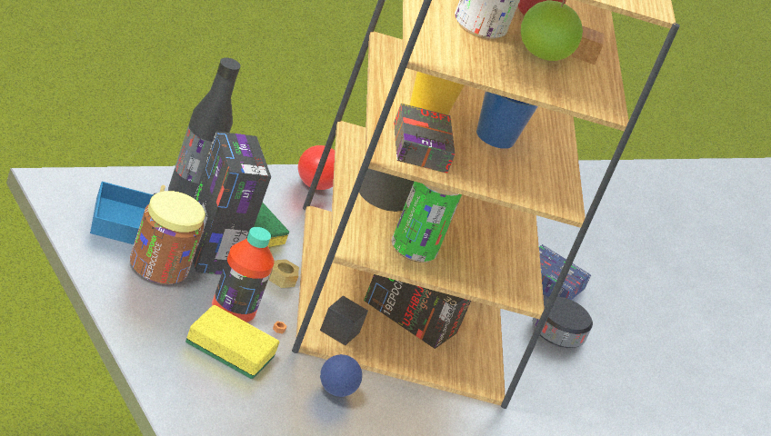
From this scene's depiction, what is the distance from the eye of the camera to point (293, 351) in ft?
9.920

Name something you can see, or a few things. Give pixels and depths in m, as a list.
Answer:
- cup [503, 120]: 2.968 m
- tray [118, 213]: 3.158 m

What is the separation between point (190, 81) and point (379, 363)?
6.121ft

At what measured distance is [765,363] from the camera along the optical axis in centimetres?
338.2

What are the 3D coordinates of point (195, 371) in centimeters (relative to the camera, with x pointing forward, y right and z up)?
(292.2, -25.1, -20.4)

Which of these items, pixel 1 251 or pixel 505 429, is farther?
pixel 1 251

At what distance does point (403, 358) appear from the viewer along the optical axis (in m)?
3.082

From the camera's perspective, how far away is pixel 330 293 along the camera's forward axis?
3153 mm

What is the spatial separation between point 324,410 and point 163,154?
1676mm

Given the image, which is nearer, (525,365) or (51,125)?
(525,365)

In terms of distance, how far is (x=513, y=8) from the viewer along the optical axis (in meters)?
2.884

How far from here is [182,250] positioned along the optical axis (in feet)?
9.919

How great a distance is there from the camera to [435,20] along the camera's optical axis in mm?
2898

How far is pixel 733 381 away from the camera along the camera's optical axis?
3313 millimetres

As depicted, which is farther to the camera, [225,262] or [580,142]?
[580,142]

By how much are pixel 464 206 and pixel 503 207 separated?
0.216 ft

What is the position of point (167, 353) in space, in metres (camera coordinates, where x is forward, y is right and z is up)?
(2.934, -0.289, -0.181)

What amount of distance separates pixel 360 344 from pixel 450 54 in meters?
0.471
